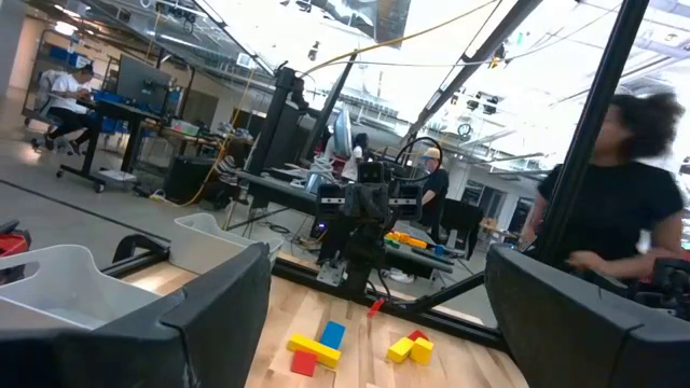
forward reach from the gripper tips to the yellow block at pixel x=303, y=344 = 30 cm.
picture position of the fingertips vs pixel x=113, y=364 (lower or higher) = Higher.
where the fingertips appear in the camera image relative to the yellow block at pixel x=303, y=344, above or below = Above.
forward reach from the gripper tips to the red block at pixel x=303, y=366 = 26 cm.
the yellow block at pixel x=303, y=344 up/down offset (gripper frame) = Down 31 cm.
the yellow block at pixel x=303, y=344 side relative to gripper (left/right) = Left.
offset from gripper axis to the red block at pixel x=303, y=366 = Left 7 cm, down 31 cm.
